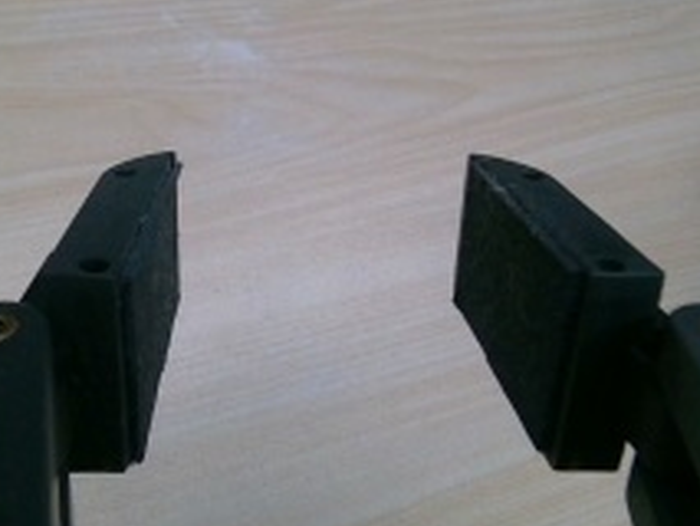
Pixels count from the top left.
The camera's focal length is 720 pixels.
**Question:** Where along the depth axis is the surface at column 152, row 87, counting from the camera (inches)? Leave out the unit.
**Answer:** 9.4

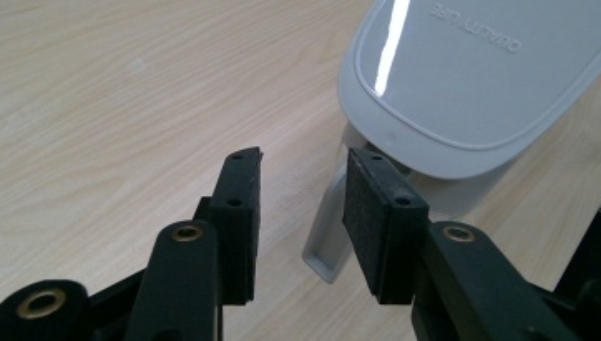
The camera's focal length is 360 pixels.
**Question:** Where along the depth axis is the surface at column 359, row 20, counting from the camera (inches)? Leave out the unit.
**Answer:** 15.6

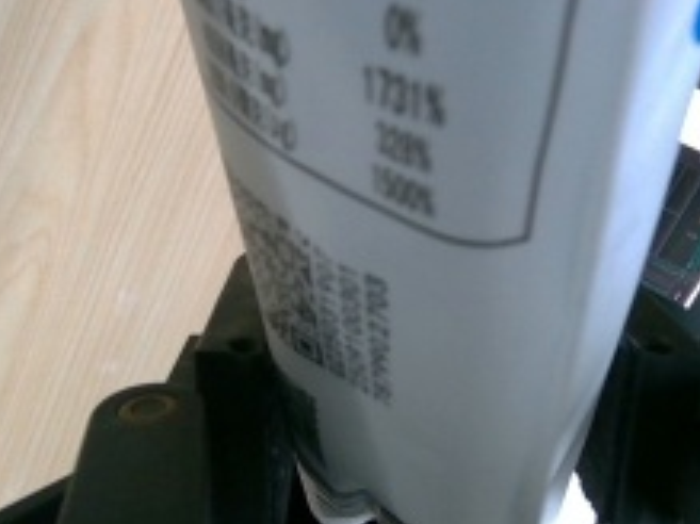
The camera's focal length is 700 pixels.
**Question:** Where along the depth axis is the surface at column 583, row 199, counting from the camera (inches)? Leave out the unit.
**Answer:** 1.9

